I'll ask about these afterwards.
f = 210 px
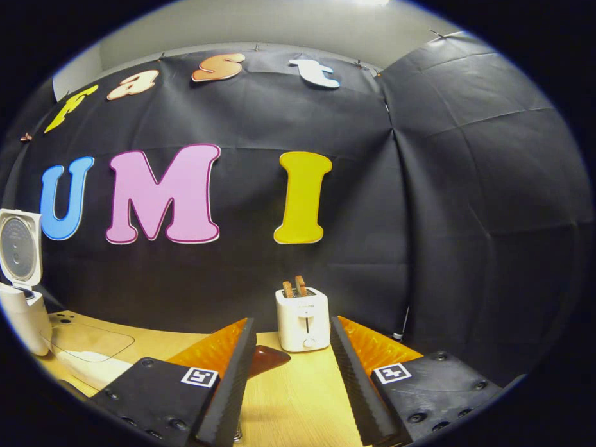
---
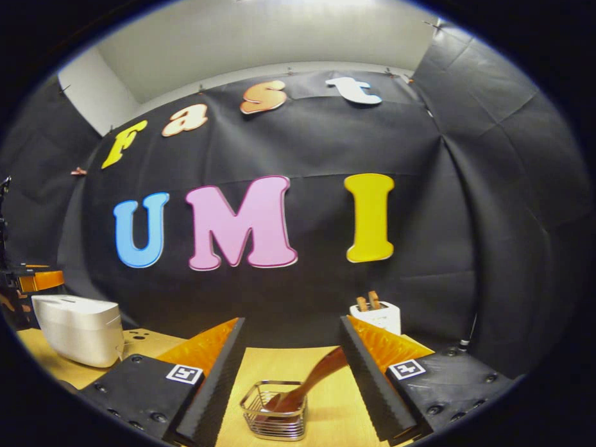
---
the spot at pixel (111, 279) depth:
57.3 centimetres
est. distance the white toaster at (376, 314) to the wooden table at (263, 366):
35.2 centimetres
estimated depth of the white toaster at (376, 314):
42.5 centimetres
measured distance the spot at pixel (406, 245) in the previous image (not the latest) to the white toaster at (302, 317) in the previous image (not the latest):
43.1 centimetres
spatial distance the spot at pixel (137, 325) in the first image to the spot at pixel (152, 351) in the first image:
18.3 centimetres
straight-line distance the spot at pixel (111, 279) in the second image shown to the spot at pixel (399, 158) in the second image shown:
125.3 centimetres
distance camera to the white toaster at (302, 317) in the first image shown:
41.6 centimetres
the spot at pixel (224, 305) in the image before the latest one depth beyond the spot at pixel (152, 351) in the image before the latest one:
20.4 centimetres
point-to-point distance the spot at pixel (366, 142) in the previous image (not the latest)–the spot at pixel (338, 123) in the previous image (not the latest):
12.2 centimetres
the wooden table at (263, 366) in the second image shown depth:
44.2 centimetres
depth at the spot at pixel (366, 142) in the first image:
64.5 centimetres
